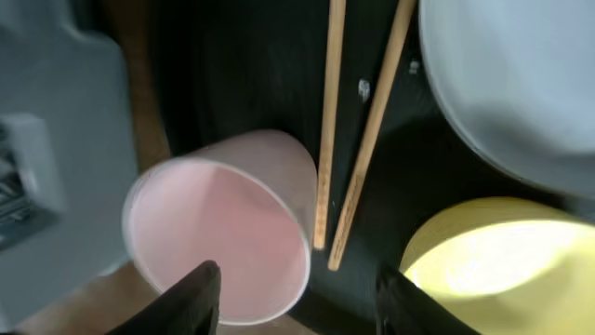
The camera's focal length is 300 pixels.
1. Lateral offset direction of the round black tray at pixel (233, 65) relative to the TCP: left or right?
My answer: left.
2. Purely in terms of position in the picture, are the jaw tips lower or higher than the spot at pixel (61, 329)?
The jaw tips are higher in the picture.
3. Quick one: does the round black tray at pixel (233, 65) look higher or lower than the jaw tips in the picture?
In the picture, the round black tray at pixel (233, 65) appears higher than the jaw tips.
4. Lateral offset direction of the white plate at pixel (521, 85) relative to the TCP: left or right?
My answer: right.
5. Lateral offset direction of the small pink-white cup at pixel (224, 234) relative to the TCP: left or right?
My answer: left.
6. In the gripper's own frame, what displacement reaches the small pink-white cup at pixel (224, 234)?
Shift 0.036 m to the left, 0.023 m down and 0.052 m forward.
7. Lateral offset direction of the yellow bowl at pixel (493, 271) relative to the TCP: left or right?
My answer: right.
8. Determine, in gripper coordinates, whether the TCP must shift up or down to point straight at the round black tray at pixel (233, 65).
In the gripper's frame, pointing straight at the round black tray at pixel (233, 65) requires the gripper to move up.
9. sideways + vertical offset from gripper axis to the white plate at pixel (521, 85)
The in-plane displacement from the gripper axis to the white plate at pixel (521, 85) amounts to 0.109 m to the right and 0.047 m up.
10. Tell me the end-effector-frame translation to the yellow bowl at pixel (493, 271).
In the gripper frame, the offset from the fingertips to the yellow bowl at pixel (493, 271) is 0.121 m to the right, 0.063 m down and 0.069 m forward.
